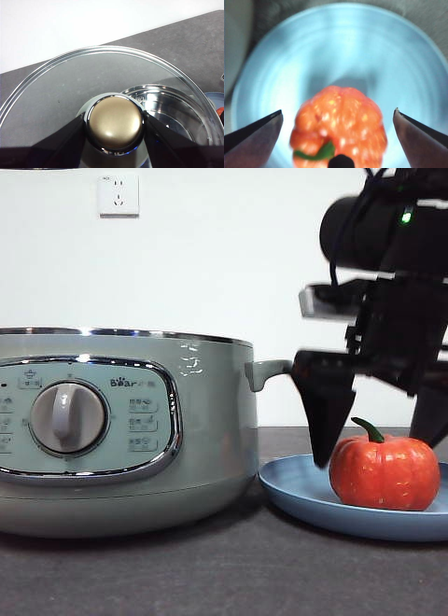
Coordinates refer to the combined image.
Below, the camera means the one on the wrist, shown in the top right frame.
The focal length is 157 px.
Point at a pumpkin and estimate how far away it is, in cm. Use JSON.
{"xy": [341, 129], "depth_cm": 11.1}
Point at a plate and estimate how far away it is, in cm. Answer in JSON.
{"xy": [336, 45], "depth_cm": 16.0}
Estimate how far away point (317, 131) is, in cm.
11.0
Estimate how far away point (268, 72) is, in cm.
15.5
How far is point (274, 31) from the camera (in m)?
0.14
